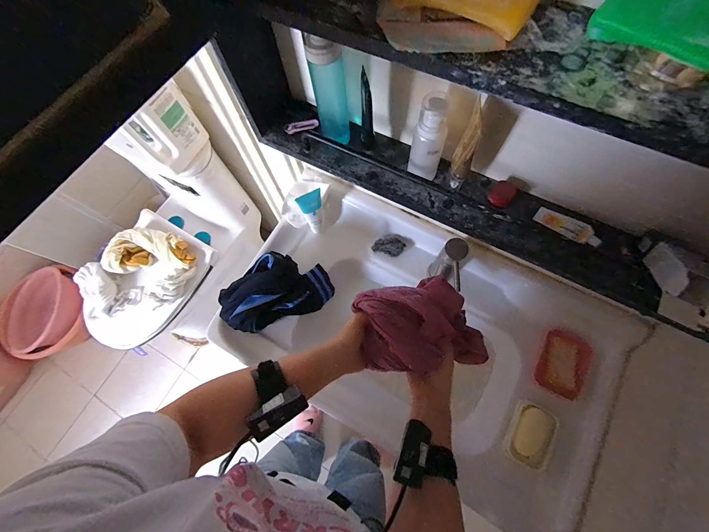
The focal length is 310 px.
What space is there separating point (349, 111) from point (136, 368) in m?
1.605

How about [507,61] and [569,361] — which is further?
[569,361]

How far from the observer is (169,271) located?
1.128 meters

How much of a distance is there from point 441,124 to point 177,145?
67.9 centimetres

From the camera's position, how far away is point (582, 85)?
0.770ft

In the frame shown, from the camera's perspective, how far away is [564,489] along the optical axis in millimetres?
573

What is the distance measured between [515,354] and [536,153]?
1.508ft

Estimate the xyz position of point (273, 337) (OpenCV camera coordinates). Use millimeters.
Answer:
(-192, 169, 725)

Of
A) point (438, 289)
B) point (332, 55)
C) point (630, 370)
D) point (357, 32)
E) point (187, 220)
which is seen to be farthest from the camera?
point (187, 220)

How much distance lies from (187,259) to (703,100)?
3.932 ft

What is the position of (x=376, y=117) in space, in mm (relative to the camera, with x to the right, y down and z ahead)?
(35, -235, 484)

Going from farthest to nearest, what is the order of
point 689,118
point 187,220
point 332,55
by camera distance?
point 187,220, point 332,55, point 689,118

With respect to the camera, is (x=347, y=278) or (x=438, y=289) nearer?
(x=438, y=289)

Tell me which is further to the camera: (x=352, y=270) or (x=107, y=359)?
(x=107, y=359)

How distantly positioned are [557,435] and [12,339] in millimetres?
2177

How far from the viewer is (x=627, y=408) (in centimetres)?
58.0

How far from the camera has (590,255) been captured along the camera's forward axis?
0.425 m

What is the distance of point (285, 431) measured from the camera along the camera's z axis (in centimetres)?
124.5

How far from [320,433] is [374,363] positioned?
975 millimetres

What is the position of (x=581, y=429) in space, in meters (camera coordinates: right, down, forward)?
(0.441, 0.318, 0.594)

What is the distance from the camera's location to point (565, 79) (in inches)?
9.37

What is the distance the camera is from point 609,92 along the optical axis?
232 millimetres

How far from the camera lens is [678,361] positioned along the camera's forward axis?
54.0 centimetres
